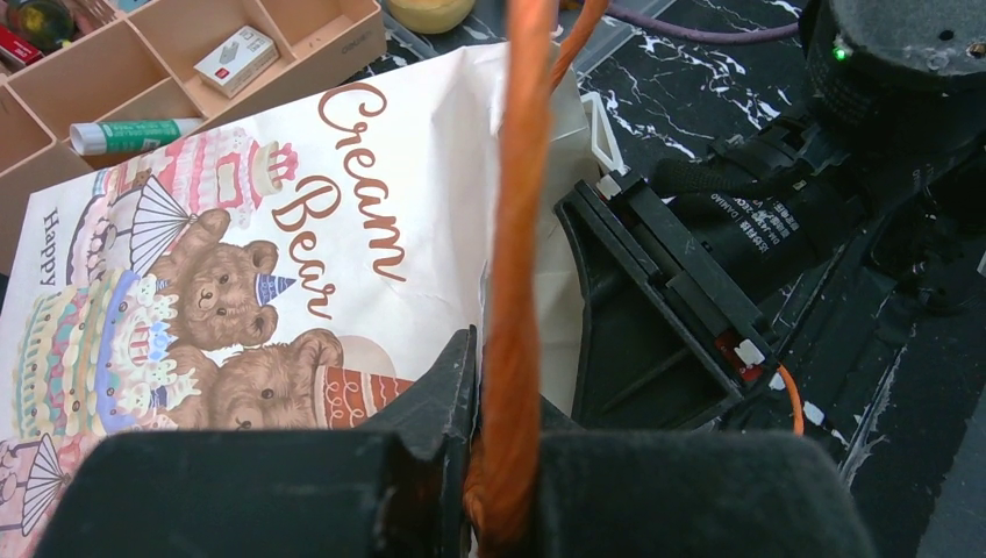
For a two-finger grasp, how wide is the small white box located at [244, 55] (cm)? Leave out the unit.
3.5
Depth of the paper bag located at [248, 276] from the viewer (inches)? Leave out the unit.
7.6
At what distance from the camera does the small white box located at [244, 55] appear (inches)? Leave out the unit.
14.8
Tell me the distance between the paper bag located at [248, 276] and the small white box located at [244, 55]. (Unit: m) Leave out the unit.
0.267
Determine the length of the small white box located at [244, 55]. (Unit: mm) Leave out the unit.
59
